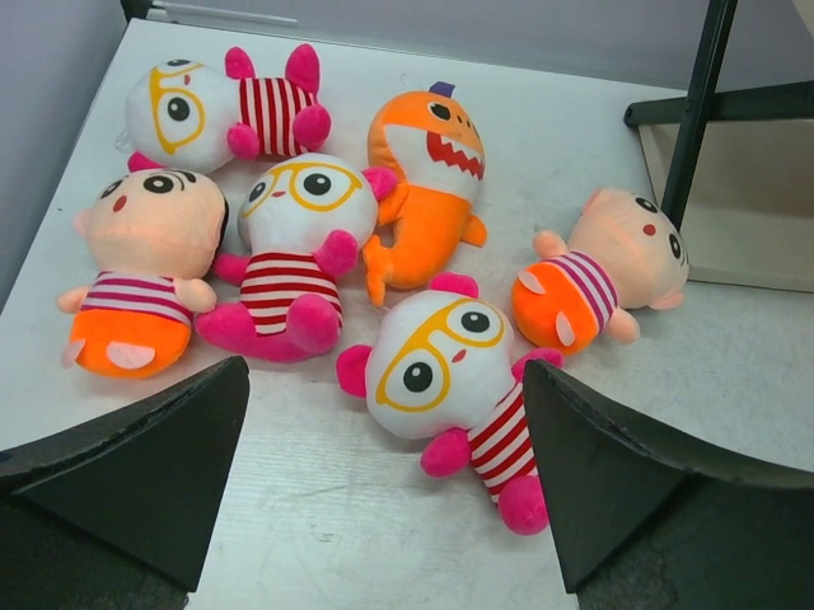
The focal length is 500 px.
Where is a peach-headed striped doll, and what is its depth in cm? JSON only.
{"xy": [154, 228], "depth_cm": 36.2}
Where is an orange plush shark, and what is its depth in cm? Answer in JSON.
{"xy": [422, 136], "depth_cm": 43.8}
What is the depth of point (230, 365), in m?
0.135
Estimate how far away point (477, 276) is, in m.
0.486
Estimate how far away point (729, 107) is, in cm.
43.6
